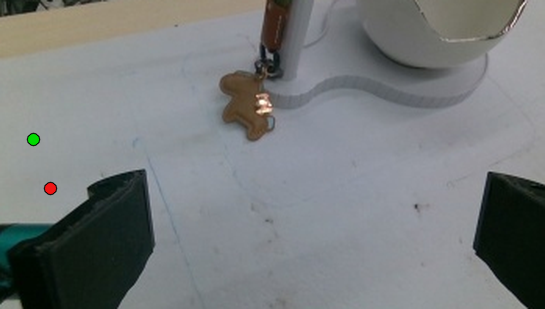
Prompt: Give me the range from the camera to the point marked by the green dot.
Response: 24.7 cm

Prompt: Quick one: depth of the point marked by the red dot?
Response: 23.0 cm

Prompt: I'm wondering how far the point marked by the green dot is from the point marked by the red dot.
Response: 4.4 cm

